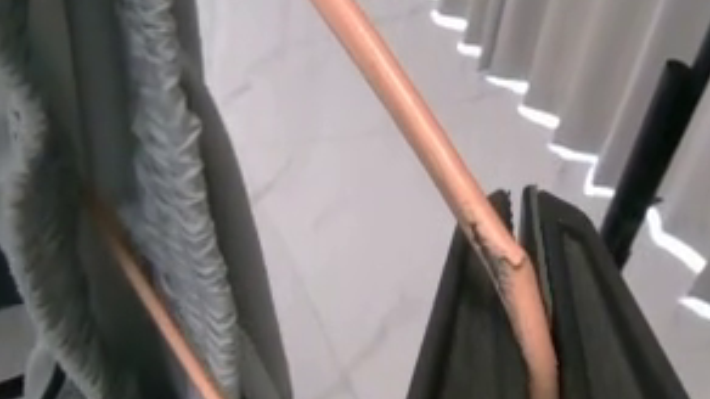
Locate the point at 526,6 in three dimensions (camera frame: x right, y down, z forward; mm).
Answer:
(439, -493, 1979)

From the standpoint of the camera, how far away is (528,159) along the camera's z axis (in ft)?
6.071

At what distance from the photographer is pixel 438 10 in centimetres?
237.9

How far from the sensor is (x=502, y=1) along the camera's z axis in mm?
2051

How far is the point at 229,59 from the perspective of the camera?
79.79 inches

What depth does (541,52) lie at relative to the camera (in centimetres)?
195.4

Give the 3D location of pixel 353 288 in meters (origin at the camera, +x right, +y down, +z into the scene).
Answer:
(0.001, 0.166, 1.481)

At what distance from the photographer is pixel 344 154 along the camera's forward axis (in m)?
1.788

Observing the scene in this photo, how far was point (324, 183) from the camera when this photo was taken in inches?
67.09

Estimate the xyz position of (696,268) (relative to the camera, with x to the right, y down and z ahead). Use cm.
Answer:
(71.9, 14.3, 157.3)

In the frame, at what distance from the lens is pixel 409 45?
7.302ft

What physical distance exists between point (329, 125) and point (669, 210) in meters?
0.796

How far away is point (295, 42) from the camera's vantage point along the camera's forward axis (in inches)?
83.95

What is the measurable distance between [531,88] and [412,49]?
0.376 m
